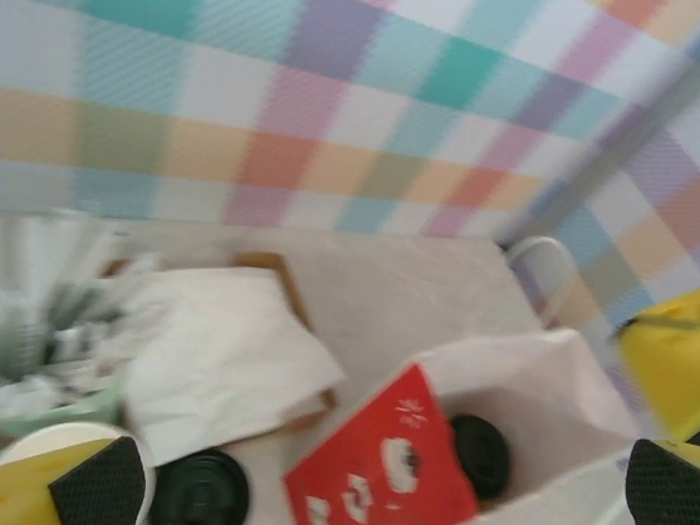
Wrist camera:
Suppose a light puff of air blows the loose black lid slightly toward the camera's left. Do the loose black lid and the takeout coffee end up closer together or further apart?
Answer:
Further apart.
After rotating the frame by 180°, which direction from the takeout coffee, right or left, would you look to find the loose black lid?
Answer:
Right.
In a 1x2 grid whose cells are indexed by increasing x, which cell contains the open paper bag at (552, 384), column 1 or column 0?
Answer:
Column 1.
